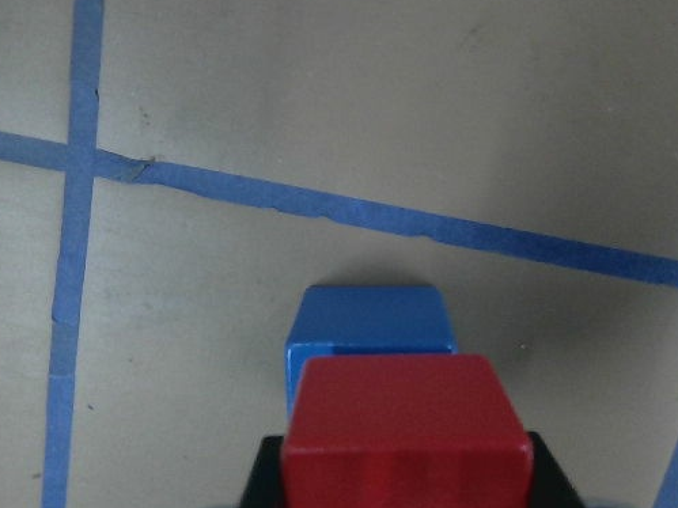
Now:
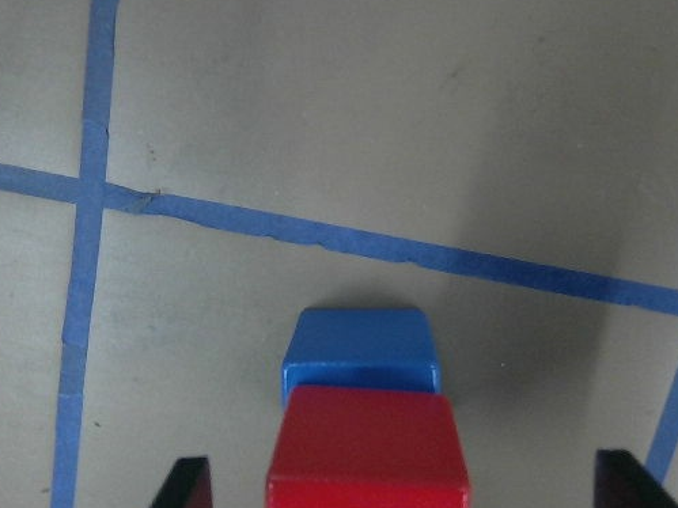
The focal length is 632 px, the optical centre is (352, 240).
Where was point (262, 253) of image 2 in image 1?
[265, 226]
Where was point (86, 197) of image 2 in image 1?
[75, 165]
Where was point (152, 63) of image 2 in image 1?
[145, 17]
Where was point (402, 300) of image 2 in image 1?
[415, 277]
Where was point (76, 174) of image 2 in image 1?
[65, 140]
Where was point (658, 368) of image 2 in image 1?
out of view
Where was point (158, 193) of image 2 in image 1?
[152, 160]
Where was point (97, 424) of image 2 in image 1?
[90, 407]
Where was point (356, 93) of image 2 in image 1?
[367, 50]
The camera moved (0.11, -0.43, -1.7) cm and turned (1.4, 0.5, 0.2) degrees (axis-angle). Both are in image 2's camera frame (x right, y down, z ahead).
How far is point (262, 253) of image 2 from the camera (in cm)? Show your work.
In image 1: (265, 226)
Lens distortion: small
Without the rotation = (265, 226) rotated by (-1.4, -0.5, -0.2) degrees = (259, 242)
Shift in y = 242 − 253 = -11 px
Pixels from centre = 242 − 240 = 2 px
Depth = (focal length × move down − pixels from centre × move ahead) ÷ shift = (632 × (-0.43) − 2 × (-1.7)) ÷ (-11) = (-271.76 − (-3.4)) ÷ (-11) = -268.36 ÷ (-11) = 24.4 cm
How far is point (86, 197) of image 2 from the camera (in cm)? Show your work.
In image 1: (75, 165)
Lens distortion: small
Without the rotation = (75, 165) rotated by (-1.4, -0.5, -0.2) degrees = (69, 181)
Shift in x = 69 − 86 = -17 px
Pixels from centre = 69 − 352 = -283 px
Depth = (focal length × move right − pixels from centre × move ahead) ÷ shift = (632 × 0.11 − (-283) × (-1.7)) ÷ (-17) = (69.52 − 481.1) ÷ (-17) = -411.58 ÷ (-17) = 24.2 cm
